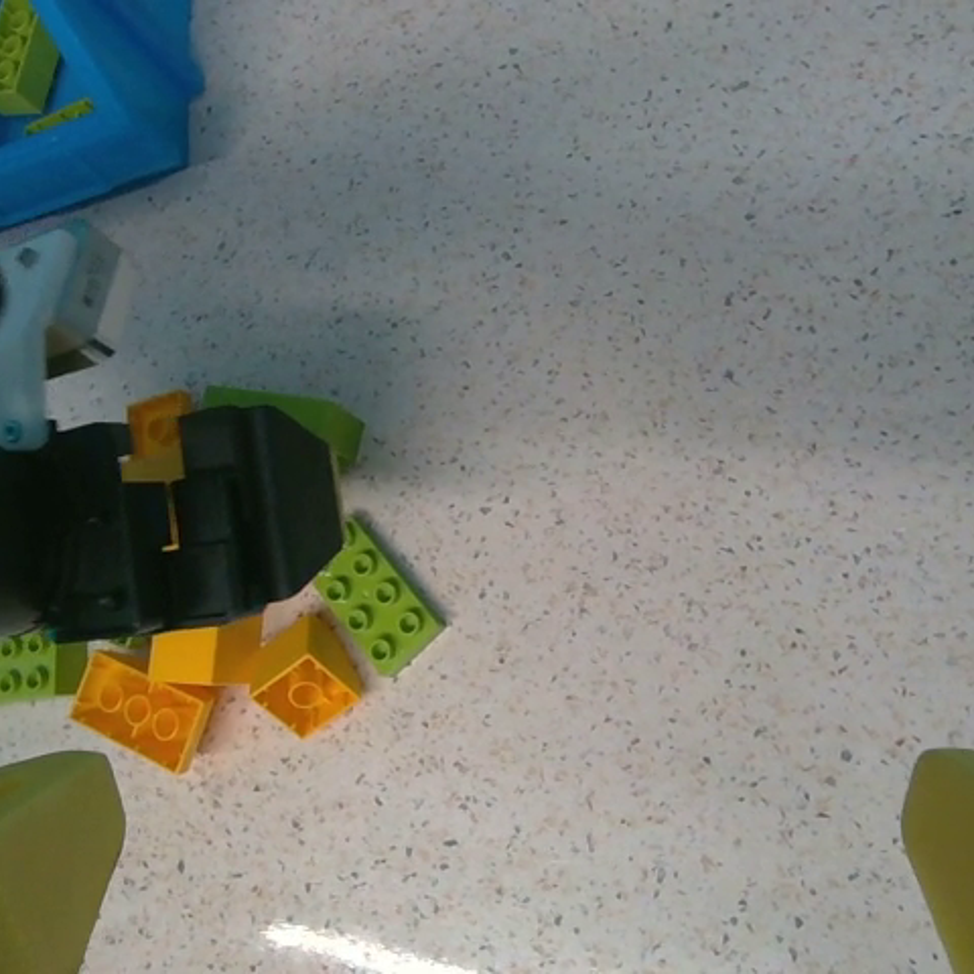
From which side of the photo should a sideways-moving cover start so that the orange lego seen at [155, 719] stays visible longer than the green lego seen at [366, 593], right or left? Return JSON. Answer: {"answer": "right"}
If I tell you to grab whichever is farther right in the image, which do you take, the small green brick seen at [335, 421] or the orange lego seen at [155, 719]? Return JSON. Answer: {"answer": "the small green brick"}
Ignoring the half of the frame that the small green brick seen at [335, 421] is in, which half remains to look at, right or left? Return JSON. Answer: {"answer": "right"}
